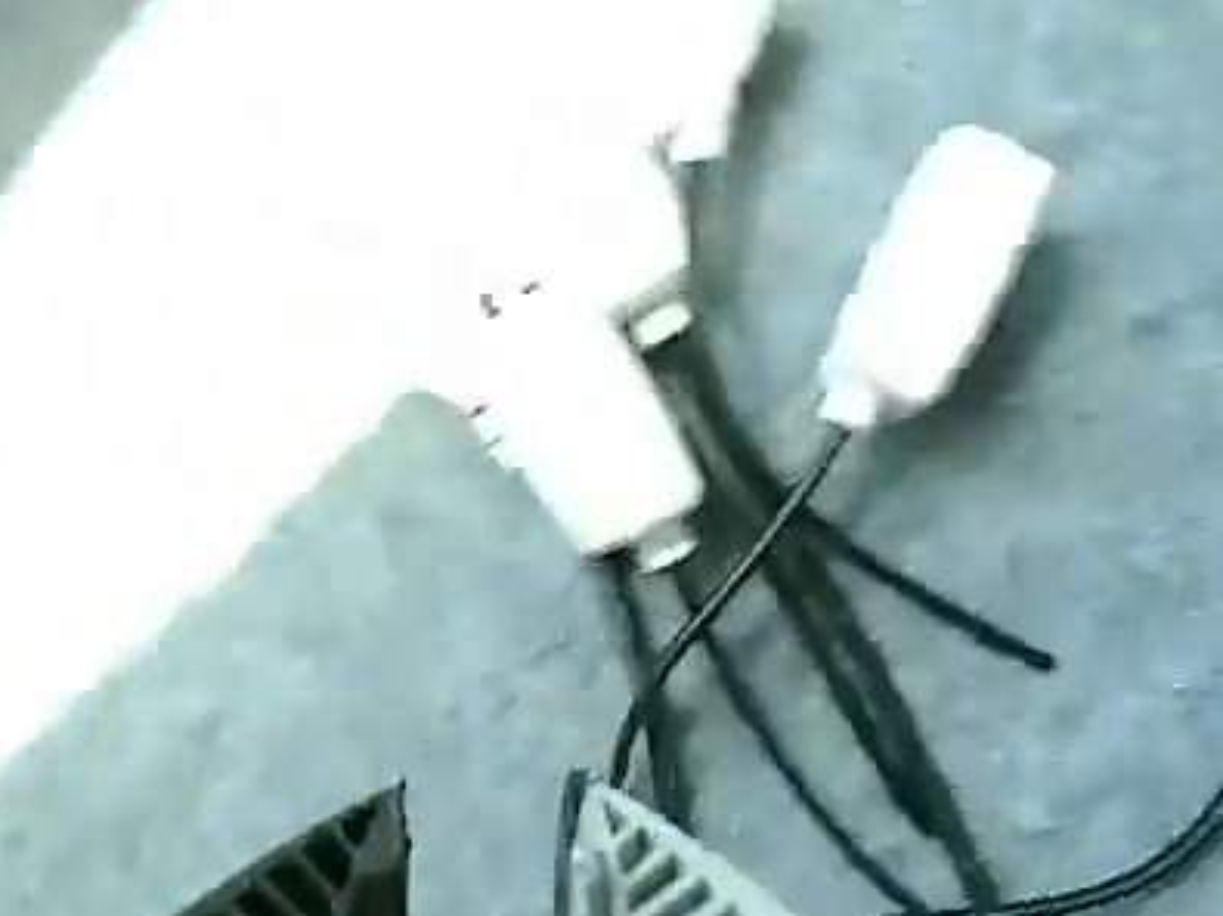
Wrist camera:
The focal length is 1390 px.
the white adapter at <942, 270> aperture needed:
1.0 inches
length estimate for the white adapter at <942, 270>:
2.2 inches
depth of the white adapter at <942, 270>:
9.8 inches
